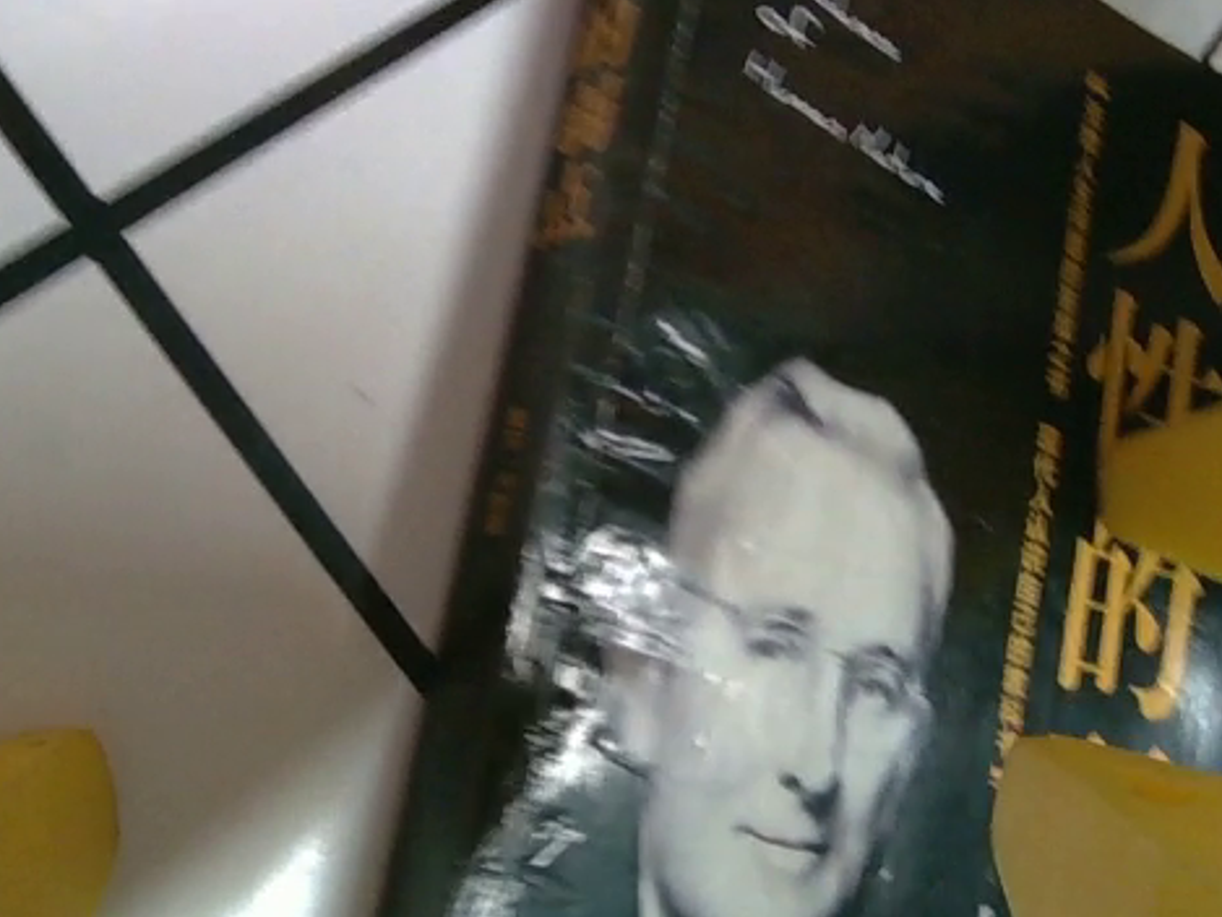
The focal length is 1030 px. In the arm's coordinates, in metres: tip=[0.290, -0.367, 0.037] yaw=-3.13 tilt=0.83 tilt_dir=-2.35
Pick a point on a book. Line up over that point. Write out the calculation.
Book: at (803, 564)
Spot straight below the gripper: (422, 740)
Error right in the image ≈ 0.053 m
Error up in the image ≈ 0.017 m
Image right, in the arm's axes = (cos(yaw), sin(yaw)) = (cos(-3.13), sin(-3.13)) = (-1.000, -0.012)
Image up, in the arm's axes = (-sin(yaw), cos(yaw)) = (0.012, -1.000)
Move = error right · image right + error up · image up = 0.053 · (-1.000, -0.012) + 0.017 · (0.012, -1.000) = (-0.053, -0.018) m
Target = tip + move = (0.290, -0.367) + (-0.053, -0.018) = (0.237, -0.385) m
Distance to move = √((-0.053)² + (-0.018)²) = 0.056 m
Lined up before moving (within 0.02 m)? 0.056 ≥ 0.02, so no
